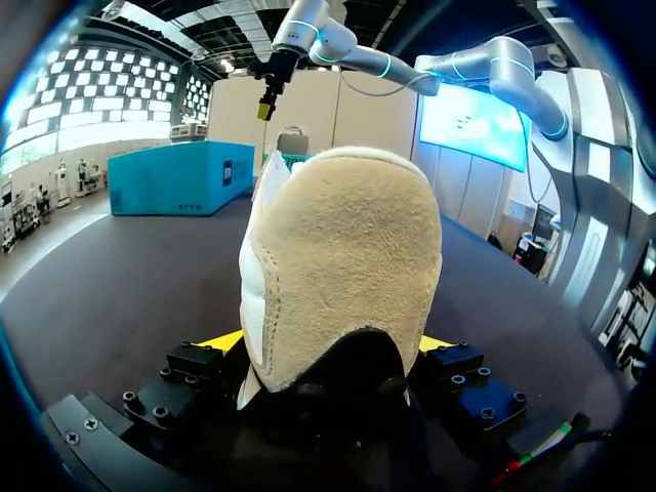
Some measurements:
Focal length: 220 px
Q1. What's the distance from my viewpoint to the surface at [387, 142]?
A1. 1941 millimetres.

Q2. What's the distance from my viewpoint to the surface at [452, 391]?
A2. 54 millimetres.

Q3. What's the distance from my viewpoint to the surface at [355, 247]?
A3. 56 millimetres.

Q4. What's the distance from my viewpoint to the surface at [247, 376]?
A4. 89 millimetres.

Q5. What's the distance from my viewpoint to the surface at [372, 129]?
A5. 1913 millimetres.

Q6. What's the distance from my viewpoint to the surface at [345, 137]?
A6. 1995 millimetres.

